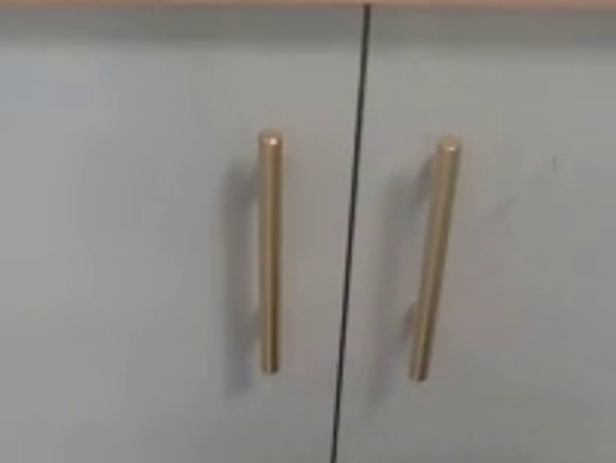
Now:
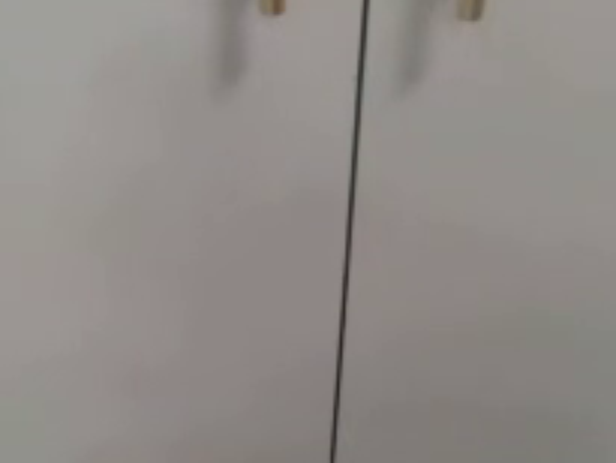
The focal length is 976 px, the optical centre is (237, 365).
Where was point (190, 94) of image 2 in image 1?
[207, 401]
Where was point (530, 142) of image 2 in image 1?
[470, 435]
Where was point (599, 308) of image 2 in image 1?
out of view
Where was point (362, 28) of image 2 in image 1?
[339, 366]
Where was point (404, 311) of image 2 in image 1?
out of view
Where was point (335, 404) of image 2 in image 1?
out of view
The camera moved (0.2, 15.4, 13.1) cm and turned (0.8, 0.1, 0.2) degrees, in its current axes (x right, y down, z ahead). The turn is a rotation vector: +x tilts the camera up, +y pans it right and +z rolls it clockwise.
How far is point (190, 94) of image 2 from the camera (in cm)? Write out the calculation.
Match in image 1: (207, 401)
Lens distortion: small
Corrected for the turn = (207, 401) rotated by (-0.8, -0.1, -0.2) degrees = (205, 415)
Shift in y = 415 - 94 = 321 px
Pixels from centre = 415 - 365 = 50 px
Depth = (focal length * move down - pixels from centre * move ahead) / shift = (976 * 15.4 - 50 * 13.1) / 321 = (15030.4 - 655) / 321 = 14375.4 / 321 = 44.8 cm
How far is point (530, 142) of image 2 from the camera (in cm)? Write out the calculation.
Match in image 1: (470, 435)
Lens distortion: small
Corrected for the turn = (470, 435) rotated by (-0.8, -0.1, -0.2) degrees = (469, 448)
Shift in y = 448 - 142 = 306 px
Pixels from centre = 448 - 365 = 83 px
Depth = (focal length * move down - pixels from centre * move ahead) / shift = (976 * 15.4 - 83 * 13.1) / 306 = (15030.4 - 1087.3) / 306 = 13943.1 / 306 = 45.6 cm
